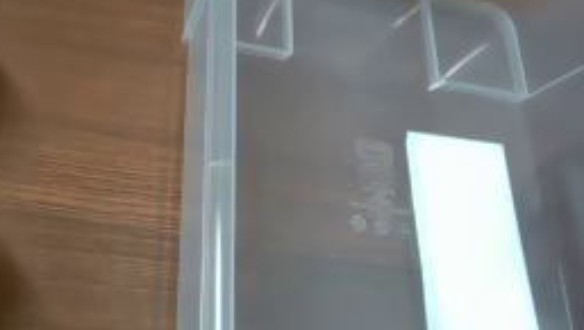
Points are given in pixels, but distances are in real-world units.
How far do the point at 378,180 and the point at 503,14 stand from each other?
18.2 centimetres

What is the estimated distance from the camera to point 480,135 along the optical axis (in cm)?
49.9

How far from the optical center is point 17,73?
0.395 meters

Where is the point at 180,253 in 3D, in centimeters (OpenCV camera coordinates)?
(-6.0, 4.7, 39.0)

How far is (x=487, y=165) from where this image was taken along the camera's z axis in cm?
49.0

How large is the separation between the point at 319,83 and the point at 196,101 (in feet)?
0.326

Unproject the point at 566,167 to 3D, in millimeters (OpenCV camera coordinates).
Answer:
(170, 1, 493)

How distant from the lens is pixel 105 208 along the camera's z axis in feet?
1.257

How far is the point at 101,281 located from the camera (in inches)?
14.44

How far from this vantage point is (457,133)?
49.2cm

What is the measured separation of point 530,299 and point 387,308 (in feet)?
0.309

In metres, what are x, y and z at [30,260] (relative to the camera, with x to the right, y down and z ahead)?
(-0.131, 0.048, 0.357)

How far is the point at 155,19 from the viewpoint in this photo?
1.458ft

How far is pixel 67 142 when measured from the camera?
390 millimetres

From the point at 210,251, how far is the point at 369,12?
29.3cm

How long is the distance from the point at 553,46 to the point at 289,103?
186mm

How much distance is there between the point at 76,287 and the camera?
361 millimetres
